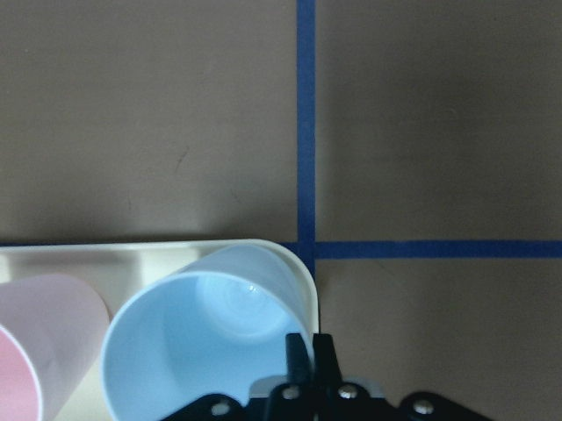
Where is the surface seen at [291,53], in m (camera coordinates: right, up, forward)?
(0.004, 0.085, 0.219)

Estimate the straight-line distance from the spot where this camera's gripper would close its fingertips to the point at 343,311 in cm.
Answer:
7.7

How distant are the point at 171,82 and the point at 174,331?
0.132 m

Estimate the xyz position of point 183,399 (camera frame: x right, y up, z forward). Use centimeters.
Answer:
(-4.5, -8.3, 18.1)

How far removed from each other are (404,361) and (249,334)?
92mm

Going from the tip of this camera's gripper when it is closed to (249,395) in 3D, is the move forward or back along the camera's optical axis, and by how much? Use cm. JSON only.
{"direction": "back", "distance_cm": 3.9}

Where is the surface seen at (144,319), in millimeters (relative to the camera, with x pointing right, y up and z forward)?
(-61, -47, 178)

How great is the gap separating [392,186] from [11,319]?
0.617ft

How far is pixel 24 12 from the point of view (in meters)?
0.221

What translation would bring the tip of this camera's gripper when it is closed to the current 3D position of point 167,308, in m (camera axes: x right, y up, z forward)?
(-0.068, 0.011, 0.035)

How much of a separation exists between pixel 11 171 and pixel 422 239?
0.235 metres

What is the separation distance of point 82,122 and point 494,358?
0.269 metres

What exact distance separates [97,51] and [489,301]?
0.848ft

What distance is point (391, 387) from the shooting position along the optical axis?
0.779ft

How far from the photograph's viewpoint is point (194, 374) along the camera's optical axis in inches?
7.68

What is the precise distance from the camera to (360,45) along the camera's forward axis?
21.7cm

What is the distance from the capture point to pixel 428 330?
0.765ft

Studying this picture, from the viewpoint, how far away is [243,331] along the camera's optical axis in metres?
0.222

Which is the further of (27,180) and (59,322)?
(27,180)

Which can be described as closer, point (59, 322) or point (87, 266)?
point (59, 322)

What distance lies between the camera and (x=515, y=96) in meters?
0.218

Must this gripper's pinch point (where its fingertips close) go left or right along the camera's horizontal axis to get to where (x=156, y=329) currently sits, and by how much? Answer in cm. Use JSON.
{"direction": "left", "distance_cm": 7.0}

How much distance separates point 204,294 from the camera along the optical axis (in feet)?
0.718

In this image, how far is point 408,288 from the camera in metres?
0.231

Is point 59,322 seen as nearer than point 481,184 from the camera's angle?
Yes
